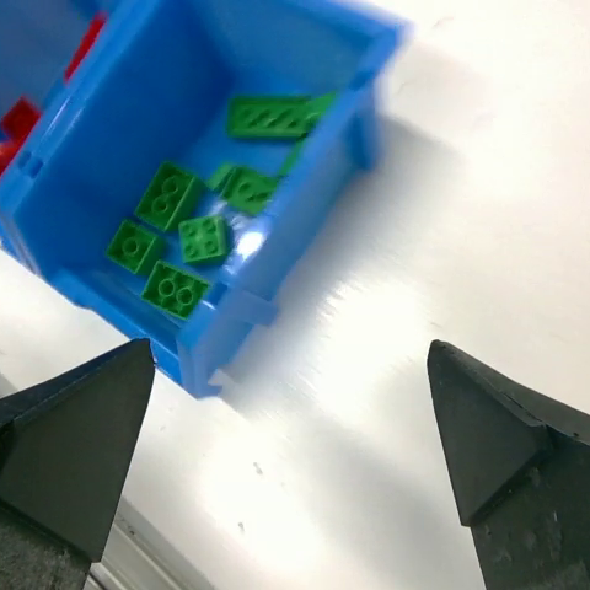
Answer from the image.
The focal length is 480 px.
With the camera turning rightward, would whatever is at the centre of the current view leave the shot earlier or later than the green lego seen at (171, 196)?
later

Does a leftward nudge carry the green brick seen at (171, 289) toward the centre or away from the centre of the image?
away from the centre

